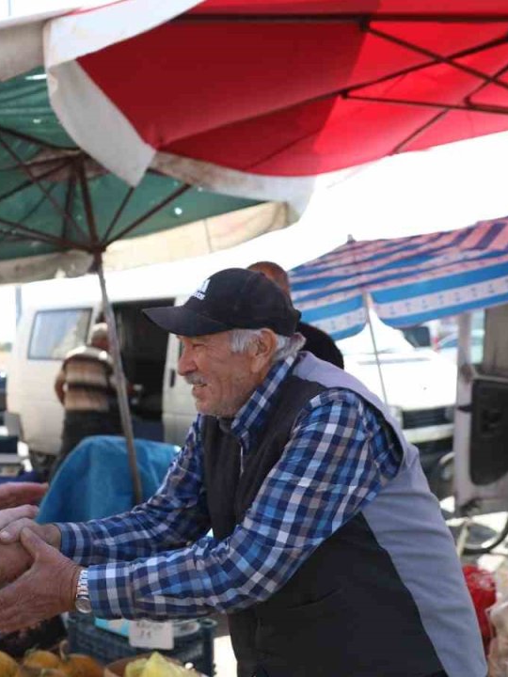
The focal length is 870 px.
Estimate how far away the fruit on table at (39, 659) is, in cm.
365.8
